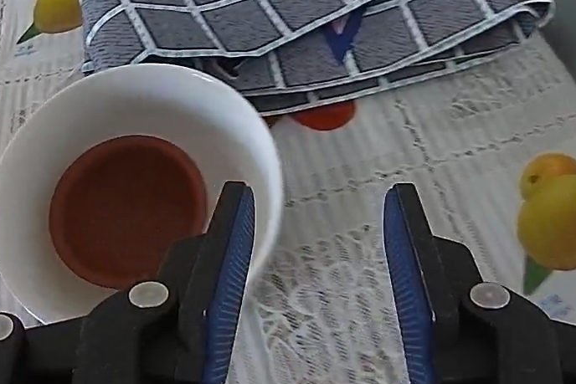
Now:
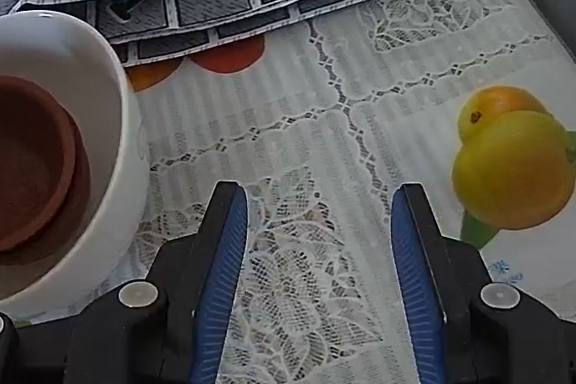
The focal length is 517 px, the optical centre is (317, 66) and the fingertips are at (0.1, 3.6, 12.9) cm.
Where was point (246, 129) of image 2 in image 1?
[345, 181]
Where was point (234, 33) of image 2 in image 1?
[331, 96]
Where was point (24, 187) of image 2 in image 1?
[157, 230]
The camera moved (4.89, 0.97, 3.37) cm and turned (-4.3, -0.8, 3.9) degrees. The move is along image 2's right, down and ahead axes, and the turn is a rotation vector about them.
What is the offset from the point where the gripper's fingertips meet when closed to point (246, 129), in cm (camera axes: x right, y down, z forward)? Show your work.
Same point in image 1: (345, 181)
Lens distortion: small
Corrected for the turn = (345, 181) rotated by (4.3, 0.8, -3.9) degrees = (358, 139)
Shift in x = 358 - 246 = 112 px
Pixels from centre = 358 - 317 = 41 px
Depth = (focal length * move right - pixels from centre * move ahead) / shift = (517 * 4.89 - 41 * 3.37) / 112 = (2528.13 - 138.17) / 112 = 2389.96 / 112 = 21.3 cm
Right of the camera = (x - centre x) * depth / focal length = (246 - 317) * 21.3 / 517 = -2.9 cm
Down from the camera = (y - centre y) * depth / focal length = (129 - 66) * 21.3 / 517 = 2.6 cm
From the fingertips = (right, down, depth) - fingertips = (-2.9, 2.6, 21.3) - (0.1, 3.6, 12.9) = (-3.0, -1.0, 8.4) cm
If I closed now, would that point be between the fingertips? no
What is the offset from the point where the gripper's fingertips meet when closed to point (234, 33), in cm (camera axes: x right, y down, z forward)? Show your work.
Same point in image 1: (331, 96)
Lens distortion: small
Corrected for the turn = (331, 96) rotated by (4.3, 0.8, -3.9) degrees = (339, 56)
Shift in x = 339 - 234 = 105 px
Pixels from centre = 339 - 317 = 22 px
Depth = (focal length * move right - pixels from centre * move ahead) / shift = (517 * 4.89 - 22 * 3.37) / 105 = (2528.13 - 74.14) / 105 = 2453.99 / 105 = 23.4 cm
Right of the camera = (x - centre x) * depth / focal length = (234 - 317) * 23.4 / 517 = -3.8 cm
Down from the camera = (y - centre y) * depth / focal length = (33 - 66) * 23.4 / 517 = -1.5 cm
From the fingertips = (right, down, depth) - fingertips = (-3.8, -1.5, 23.4) - (0.1, 3.6, 12.9) = (-3.9, -5.1, 10.5) cm
If I closed now, would that point be between the fingertips? no
